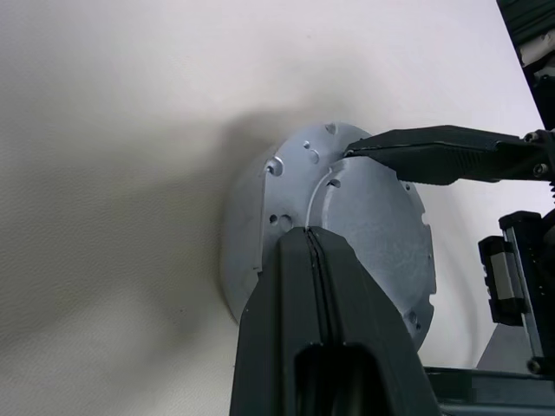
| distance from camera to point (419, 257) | 137 millimeters |
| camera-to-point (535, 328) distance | 115 millimeters |
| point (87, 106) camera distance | 114 millimeters |
